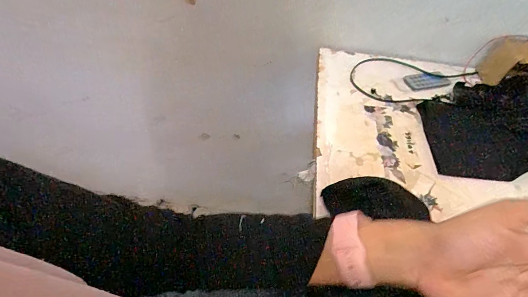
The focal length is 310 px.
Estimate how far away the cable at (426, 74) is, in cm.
56.5
